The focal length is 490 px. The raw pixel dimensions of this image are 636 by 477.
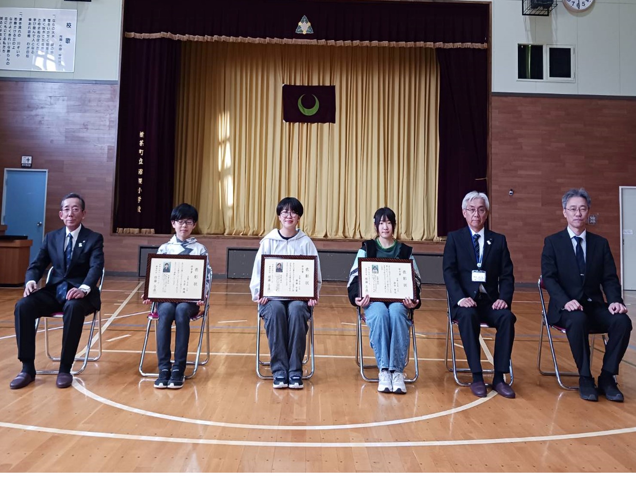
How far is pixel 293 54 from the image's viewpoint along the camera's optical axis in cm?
1130

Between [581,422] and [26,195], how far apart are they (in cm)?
1014

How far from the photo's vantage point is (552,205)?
32.1ft

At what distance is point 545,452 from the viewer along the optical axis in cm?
224

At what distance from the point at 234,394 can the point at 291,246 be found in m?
1.12

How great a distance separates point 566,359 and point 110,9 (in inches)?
390

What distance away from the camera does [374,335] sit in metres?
3.30

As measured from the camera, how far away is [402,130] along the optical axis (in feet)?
37.1

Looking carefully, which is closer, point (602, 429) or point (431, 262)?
point (602, 429)

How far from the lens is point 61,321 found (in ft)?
17.5

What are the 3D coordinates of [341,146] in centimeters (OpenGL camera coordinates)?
(54, 211, -1133)

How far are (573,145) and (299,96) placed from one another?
585 centimetres

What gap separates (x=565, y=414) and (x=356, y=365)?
4.99 feet

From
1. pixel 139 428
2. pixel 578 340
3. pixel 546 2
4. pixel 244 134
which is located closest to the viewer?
pixel 139 428

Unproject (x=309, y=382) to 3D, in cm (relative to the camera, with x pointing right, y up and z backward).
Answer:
(-6, -98, -337)

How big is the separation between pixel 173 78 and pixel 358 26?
3893 mm

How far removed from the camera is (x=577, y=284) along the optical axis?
3.42 m

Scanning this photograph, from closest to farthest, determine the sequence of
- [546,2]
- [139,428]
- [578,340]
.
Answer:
1. [139,428]
2. [578,340]
3. [546,2]

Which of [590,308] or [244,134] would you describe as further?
[244,134]

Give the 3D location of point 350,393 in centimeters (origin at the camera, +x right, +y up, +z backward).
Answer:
(21, -99, -314)

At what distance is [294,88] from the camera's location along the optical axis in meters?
11.2

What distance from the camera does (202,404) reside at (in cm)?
284
